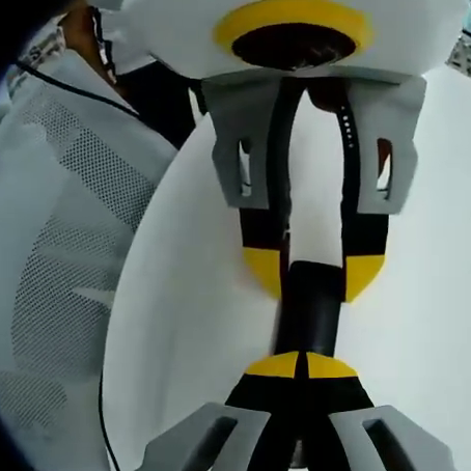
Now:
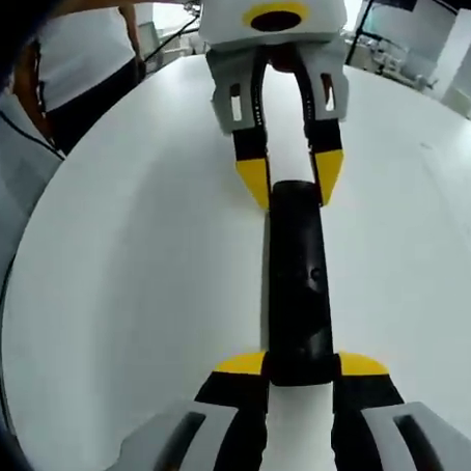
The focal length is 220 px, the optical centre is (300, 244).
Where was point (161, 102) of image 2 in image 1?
hidden
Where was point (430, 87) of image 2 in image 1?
out of view
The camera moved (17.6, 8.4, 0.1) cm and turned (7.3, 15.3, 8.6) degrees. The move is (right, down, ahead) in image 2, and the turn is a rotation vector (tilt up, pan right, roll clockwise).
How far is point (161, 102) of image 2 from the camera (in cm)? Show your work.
In image 1: hidden, so can't triangulate
Estimated depth ≈ 26.1 cm
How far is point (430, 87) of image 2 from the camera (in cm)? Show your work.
In image 1: out of view, so can't triangulate
Estimated depth ≈ 219.6 cm
